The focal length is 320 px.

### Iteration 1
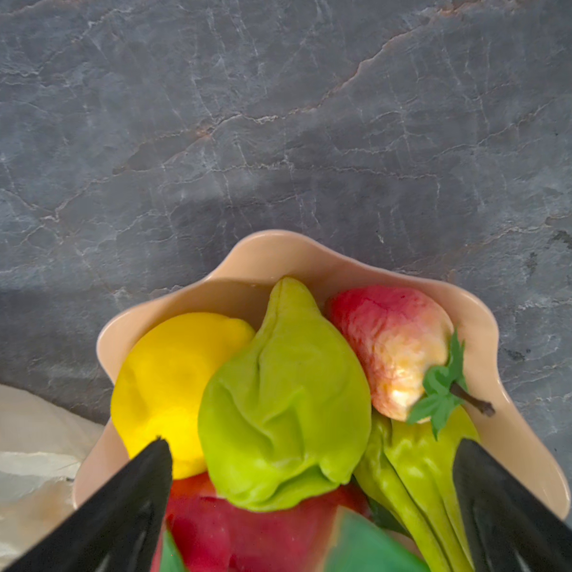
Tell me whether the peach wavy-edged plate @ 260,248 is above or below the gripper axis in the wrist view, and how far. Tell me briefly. Approximately 1.2 inches up.

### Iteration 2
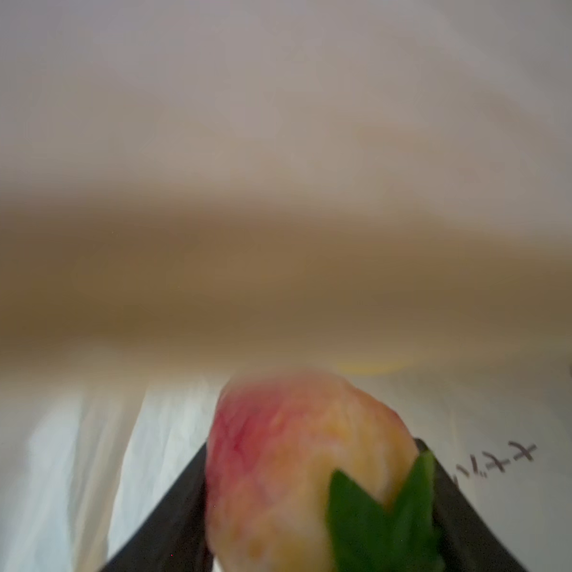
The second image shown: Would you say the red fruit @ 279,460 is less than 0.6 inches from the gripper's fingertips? No
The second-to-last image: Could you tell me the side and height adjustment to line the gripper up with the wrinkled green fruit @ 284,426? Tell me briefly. 0.3 inches left and 0.2 inches up to line up with the wrinkled green fruit @ 284,426.
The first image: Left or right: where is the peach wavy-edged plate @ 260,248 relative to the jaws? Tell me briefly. Should be left.
